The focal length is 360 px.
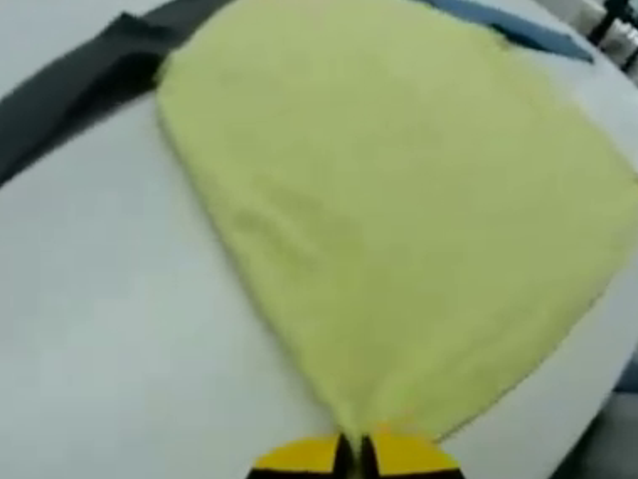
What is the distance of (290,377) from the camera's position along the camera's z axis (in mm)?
123

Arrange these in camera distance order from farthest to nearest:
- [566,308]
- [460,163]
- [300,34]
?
1. [300,34]
2. [460,163]
3. [566,308]

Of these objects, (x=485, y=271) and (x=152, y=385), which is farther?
(x=485, y=271)

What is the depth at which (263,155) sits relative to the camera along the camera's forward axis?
175 mm

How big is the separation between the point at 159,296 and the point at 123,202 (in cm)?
5.5

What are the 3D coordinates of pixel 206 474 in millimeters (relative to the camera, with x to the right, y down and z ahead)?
(-42, 80, 101)

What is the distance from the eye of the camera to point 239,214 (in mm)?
155

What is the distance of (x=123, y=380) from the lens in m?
0.11

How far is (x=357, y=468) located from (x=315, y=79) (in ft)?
0.70

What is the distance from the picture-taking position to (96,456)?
0.10 metres

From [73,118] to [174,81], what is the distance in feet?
0.23

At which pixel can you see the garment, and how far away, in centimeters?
[386,175], 17.9 centimeters

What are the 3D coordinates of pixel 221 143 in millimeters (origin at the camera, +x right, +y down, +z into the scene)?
(-51, -50, 176)

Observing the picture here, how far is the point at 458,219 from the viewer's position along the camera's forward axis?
17.2 centimetres

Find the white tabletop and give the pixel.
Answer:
(51, 395)

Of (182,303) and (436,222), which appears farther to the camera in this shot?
(436,222)

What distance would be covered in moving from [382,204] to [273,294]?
69 millimetres

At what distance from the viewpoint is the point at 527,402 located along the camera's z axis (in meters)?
0.13

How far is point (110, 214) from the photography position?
0.15 meters
